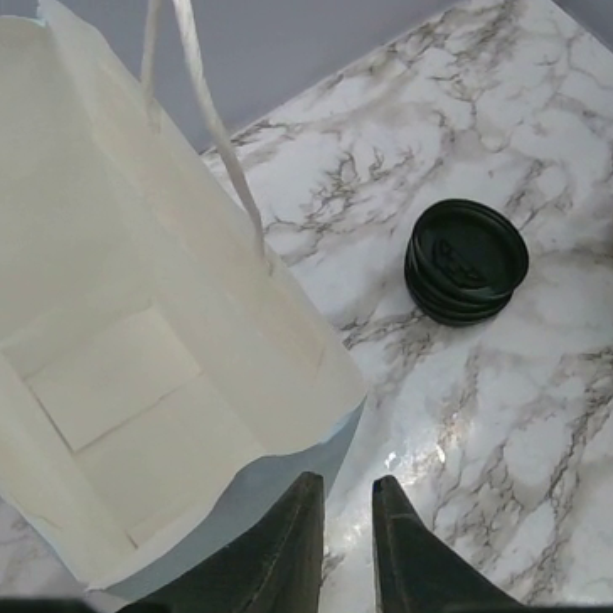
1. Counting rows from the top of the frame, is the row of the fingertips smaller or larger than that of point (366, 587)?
Smaller.
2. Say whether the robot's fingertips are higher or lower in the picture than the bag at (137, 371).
Lower.
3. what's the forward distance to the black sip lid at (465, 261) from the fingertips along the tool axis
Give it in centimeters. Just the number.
33.1
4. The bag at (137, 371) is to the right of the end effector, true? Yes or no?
No.
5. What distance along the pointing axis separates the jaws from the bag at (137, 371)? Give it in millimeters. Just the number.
250
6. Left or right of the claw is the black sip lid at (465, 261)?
right
